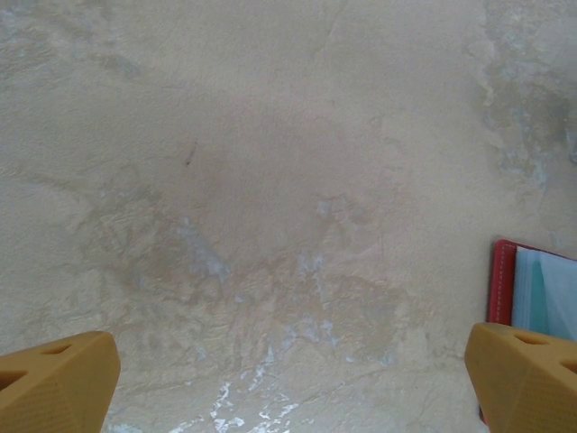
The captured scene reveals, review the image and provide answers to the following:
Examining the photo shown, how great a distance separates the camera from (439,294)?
0.651ft

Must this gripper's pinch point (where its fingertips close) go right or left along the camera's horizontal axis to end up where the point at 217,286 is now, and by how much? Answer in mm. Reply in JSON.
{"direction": "left", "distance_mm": 32}

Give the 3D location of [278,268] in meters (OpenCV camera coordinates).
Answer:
(-0.003, 0.027, 0.175)

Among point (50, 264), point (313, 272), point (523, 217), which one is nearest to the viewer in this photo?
point (50, 264)

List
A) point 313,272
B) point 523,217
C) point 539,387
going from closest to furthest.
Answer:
point 539,387, point 313,272, point 523,217

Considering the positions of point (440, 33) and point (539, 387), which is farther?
point (440, 33)

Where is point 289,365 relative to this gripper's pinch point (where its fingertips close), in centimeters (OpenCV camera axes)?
(0.2, 3.9, 7.6)

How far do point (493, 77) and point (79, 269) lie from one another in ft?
0.89

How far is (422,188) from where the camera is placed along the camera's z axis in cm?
20.6

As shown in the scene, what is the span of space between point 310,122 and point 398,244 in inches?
3.27

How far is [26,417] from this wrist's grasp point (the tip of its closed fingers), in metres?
0.06

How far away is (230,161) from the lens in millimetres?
177

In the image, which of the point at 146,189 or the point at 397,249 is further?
the point at 397,249

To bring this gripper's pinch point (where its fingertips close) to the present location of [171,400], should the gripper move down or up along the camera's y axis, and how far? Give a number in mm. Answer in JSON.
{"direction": "down", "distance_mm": 47}

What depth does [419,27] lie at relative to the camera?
0.22 m

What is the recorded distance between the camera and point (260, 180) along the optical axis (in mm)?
179

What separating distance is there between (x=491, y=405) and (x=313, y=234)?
0.364 ft

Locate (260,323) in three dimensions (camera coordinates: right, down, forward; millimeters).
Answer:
(-12, 52, 169)

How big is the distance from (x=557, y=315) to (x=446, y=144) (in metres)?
0.12

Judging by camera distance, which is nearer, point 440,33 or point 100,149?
point 100,149

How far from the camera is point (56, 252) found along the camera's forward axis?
15.0 centimetres

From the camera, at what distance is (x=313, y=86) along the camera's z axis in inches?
7.72

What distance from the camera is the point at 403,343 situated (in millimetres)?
188

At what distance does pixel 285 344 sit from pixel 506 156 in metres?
0.19

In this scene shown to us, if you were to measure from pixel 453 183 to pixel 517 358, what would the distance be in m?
0.16

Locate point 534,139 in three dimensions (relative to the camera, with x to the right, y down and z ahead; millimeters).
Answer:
(170, -51, 237)

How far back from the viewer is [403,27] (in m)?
0.22
